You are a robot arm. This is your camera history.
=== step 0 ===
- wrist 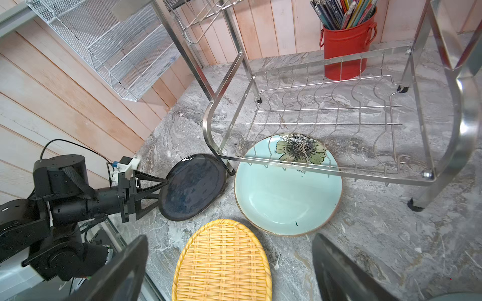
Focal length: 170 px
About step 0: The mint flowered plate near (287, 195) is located 24.7 cm from the end effector's fingertips.
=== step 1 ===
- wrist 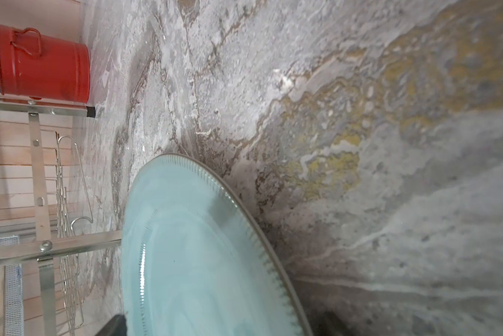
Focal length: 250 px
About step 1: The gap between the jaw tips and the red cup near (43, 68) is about 44.3 cm.
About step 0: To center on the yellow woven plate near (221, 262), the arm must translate left.
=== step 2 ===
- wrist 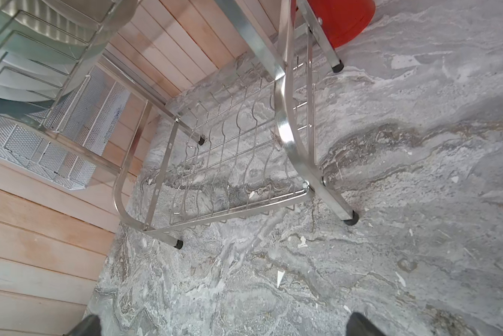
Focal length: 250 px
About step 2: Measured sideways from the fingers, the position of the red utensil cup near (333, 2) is 16.1 cm to the right.
